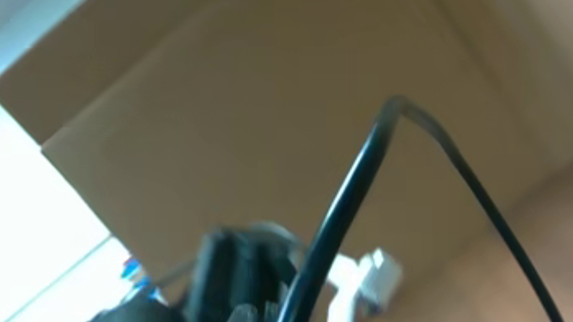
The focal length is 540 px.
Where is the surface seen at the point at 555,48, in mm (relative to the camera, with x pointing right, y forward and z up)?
(411, 820, 172)

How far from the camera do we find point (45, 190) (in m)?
2.031

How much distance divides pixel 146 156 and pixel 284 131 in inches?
9.34

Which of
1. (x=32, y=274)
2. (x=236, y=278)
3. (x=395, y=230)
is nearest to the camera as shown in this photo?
(x=236, y=278)

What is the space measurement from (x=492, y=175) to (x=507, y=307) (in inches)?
10.01

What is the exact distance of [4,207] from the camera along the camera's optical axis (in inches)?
80.13

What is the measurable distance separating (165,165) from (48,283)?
60.18 inches

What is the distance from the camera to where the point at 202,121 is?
0.896 metres

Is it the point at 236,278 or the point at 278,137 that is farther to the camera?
the point at 278,137

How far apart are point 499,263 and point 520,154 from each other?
0.203 meters

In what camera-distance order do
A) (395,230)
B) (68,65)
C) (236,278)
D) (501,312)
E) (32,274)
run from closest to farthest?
(236,278) < (501,312) < (68,65) < (395,230) < (32,274)

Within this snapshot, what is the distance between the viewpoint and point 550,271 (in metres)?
0.781

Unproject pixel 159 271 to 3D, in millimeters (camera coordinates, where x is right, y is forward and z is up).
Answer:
(-220, 930, -190)

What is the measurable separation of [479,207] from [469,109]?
0.568 ft

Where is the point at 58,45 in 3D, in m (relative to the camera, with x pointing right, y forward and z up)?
(-0.369, 0.844, 0.187)

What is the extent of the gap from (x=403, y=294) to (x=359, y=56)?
1.402 ft

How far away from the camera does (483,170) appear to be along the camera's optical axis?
94.7 cm

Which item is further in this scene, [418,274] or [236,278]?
[418,274]

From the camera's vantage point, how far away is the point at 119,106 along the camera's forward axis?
0.876 m

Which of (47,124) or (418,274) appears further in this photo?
(418,274)

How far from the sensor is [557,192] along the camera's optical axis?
91.5cm

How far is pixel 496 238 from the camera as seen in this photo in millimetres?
930

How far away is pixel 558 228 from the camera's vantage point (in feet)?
2.761
